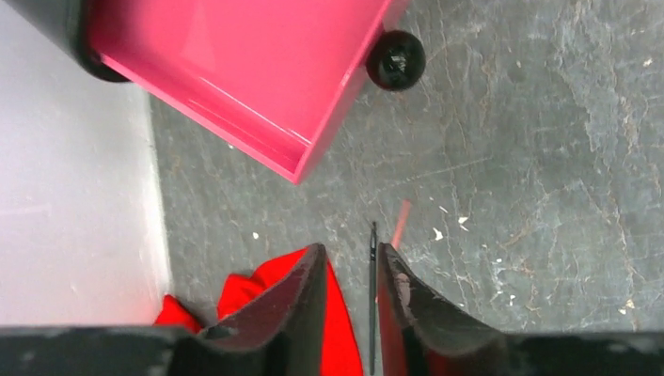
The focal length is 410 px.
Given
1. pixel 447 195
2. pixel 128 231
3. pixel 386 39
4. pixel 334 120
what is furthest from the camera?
pixel 128 231

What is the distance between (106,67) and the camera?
0.25 m

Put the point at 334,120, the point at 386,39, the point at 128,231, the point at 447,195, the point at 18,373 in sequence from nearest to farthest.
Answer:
1. the point at 18,373
2. the point at 386,39
3. the point at 334,120
4. the point at 447,195
5. the point at 128,231

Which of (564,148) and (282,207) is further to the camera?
(282,207)

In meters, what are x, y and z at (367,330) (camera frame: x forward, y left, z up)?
(0.393, -0.035, -0.140)

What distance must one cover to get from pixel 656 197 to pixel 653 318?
86mm

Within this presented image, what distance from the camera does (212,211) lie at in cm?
47.1

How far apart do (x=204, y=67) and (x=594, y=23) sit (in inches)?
9.70

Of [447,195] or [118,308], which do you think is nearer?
[447,195]

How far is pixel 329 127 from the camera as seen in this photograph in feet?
0.72

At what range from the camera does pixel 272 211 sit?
1.391 feet

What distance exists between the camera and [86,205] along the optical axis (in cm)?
46.8

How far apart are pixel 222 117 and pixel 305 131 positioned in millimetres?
51

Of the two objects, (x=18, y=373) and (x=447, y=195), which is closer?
(x=18, y=373)

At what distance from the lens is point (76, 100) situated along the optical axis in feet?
1.47

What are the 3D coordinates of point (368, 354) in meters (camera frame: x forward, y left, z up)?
(0.399, -0.036, -0.167)

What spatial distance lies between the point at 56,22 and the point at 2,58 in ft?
0.74

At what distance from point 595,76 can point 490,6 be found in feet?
0.28

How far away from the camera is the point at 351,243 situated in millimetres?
382

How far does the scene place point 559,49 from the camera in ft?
0.86

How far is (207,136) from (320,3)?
0.27 meters

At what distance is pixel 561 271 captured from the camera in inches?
11.37

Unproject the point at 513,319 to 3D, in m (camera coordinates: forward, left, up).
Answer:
(0.075, -0.035, -0.025)
